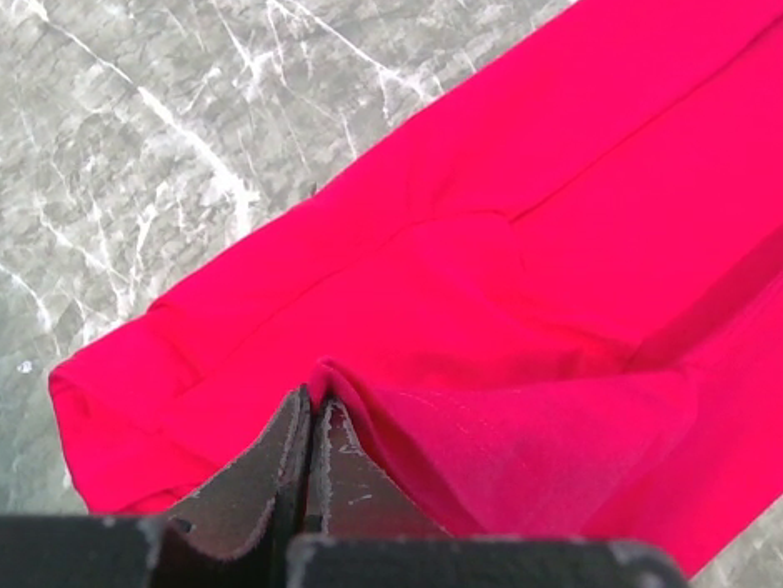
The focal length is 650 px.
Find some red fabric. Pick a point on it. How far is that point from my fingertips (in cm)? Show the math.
Where the fingertips would meet: pixel (318, 410), depth ≈ 14.9 cm
Red fabric: pixel (585, 298), depth ≈ 33.1 cm
Forward = object depth - fingertip depth = 33.1 - 14.9 = 18.2 cm
Right of the fingertips ≈ 12.9 cm
Down from the fingertips ≈ -3.5 cm
Total distance = sqrt(forward^2 + right^2 + down^2) = sqrt(18.2^2 + 12.9^2 + (-3.5)^2) = 22.6 cm
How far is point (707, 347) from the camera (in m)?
0.323
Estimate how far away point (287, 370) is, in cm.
31.6
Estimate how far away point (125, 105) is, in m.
0.377
